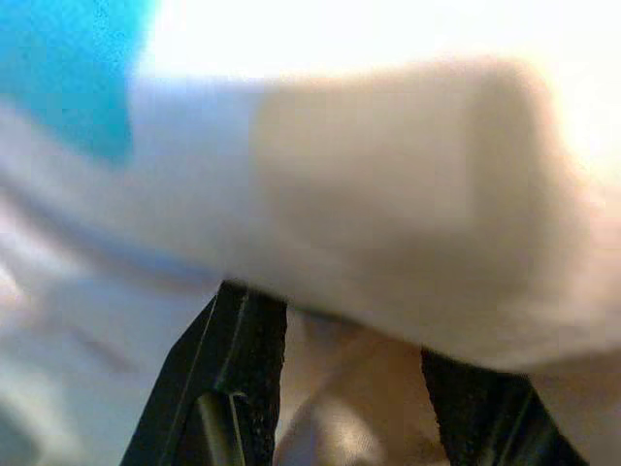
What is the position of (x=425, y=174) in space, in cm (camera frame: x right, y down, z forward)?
(2.4, -1.1, 8.0)

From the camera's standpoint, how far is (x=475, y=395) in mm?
66

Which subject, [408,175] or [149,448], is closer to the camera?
[149,448]

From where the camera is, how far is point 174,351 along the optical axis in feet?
0.220

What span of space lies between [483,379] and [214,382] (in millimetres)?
45

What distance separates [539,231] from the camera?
0.078 metres

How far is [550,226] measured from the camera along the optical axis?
7.8 cm

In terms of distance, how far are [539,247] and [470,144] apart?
0.081ft

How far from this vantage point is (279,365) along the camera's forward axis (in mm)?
78

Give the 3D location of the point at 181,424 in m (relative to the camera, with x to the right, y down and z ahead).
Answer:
(-0.019, 0.029, 0.058)

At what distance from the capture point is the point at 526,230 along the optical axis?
79mm

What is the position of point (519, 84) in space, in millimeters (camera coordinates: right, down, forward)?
(41, -28, 76)

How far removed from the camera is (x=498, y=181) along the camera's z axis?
3.13 inches

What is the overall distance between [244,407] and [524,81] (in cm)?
7.9

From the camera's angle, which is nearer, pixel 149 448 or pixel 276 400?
pixel 149 448

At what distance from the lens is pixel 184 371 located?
0.064 m

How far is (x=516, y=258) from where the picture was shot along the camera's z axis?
0.260 feet

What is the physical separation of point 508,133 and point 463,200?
0.053 feet
